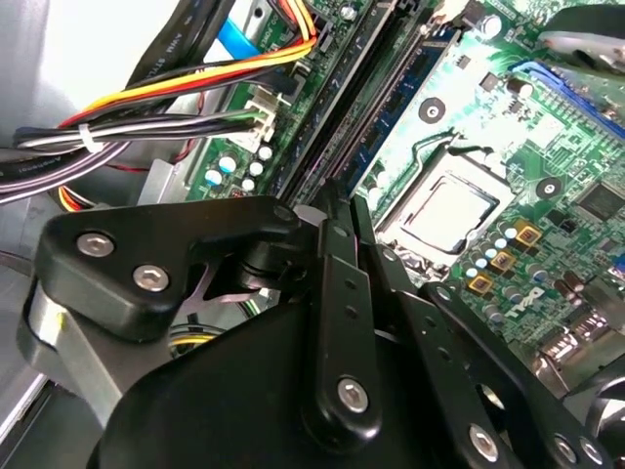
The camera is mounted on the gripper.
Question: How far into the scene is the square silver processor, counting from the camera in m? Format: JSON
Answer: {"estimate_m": 0.190}

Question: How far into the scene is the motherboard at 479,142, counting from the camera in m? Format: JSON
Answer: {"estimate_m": 0.178}

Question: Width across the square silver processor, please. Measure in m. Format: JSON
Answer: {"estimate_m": 0.054}

